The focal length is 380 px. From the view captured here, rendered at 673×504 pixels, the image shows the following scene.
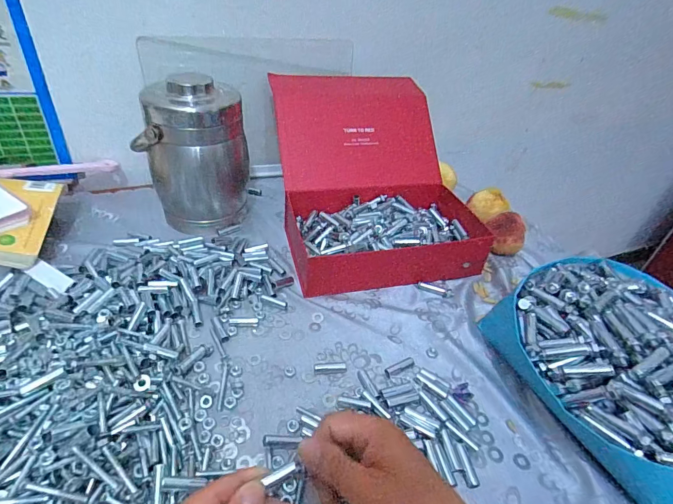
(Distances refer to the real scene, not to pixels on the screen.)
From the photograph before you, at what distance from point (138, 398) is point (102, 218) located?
397mm

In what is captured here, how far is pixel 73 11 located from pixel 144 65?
11.6cm

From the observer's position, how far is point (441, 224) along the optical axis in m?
0.672

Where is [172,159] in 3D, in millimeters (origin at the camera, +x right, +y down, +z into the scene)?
(-256, -145, 577)

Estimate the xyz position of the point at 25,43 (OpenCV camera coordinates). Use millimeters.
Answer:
(-483, -324, 565)

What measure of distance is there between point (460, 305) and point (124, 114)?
673 mm

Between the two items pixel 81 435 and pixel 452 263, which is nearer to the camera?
pixel 81 435

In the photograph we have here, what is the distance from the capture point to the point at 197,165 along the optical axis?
59.6 cm

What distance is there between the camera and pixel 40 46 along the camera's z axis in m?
0.577

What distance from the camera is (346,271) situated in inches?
22.25

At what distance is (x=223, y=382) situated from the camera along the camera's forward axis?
43.1 centimetres

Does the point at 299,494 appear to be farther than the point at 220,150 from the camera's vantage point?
No

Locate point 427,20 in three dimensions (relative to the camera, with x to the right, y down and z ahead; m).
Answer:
(0.250, -0.641, 1.055)

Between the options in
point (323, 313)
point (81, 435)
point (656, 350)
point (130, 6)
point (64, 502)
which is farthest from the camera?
point (130, 6)

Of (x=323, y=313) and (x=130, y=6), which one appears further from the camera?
(x=130, y=6)

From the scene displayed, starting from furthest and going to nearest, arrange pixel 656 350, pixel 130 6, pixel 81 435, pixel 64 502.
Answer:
pixel 130 6 → pixel 656 350 → pixel 81 435 → pixel 64 502

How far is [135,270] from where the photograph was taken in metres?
0.518

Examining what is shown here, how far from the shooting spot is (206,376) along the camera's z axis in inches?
17.03

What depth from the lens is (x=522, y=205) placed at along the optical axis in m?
1.212

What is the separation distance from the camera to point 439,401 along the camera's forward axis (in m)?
0.437

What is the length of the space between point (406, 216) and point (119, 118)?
55.2 cm

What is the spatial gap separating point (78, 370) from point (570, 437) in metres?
0.524

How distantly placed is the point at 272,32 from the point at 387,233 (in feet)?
1.515
